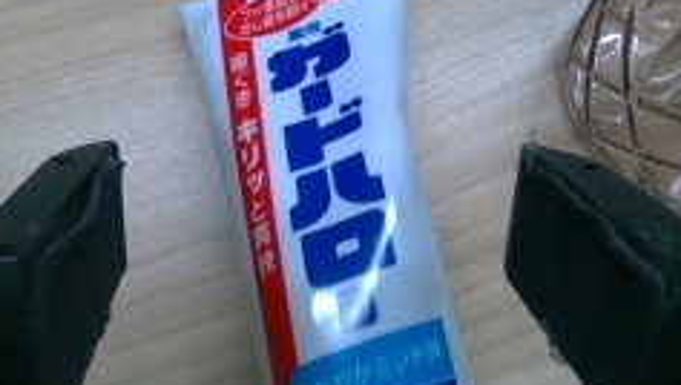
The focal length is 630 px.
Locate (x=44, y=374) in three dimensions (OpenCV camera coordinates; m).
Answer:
(-0.034, 0.021, 0.070)

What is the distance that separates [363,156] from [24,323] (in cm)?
7.8

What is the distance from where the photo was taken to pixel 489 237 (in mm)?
160

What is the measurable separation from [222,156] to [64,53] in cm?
6.4

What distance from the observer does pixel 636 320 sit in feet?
0.254

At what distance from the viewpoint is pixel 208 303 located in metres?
0.152

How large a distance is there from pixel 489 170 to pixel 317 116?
52 mm

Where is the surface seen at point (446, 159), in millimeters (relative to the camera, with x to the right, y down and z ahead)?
(26, -9, 164)

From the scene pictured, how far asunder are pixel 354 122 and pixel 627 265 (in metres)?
0.067

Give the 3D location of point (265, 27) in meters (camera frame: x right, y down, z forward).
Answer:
(-0.018, -0.041, 0.150)

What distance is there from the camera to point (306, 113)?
138 mm

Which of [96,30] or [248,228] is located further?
[96,30]

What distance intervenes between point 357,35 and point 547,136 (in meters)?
0.058

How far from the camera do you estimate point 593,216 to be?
0.085m

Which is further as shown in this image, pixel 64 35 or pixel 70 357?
pixel 64 35

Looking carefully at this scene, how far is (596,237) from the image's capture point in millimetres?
84

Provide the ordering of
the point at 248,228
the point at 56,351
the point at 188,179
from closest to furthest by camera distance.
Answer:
1. the point at 56,351
2. the point at 248,228
3. the point at 188,179

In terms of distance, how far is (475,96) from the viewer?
0.169 meters

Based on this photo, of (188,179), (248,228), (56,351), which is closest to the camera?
(56,351)

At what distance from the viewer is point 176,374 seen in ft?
0.485

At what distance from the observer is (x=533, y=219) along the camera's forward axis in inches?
3.91

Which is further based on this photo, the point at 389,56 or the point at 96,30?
the point at 96,30
